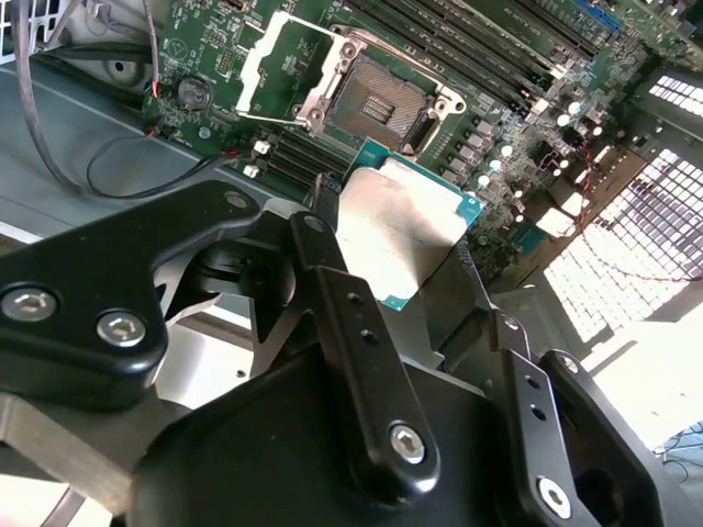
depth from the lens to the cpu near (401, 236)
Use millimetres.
about 155 mm
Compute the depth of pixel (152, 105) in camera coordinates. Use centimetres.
about 29.7 cm
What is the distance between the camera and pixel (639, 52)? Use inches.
about 10.7 in
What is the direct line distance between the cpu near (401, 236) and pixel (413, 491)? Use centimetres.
about 10.4 cm
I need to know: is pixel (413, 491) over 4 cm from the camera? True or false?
true
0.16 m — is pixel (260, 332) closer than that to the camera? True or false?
true
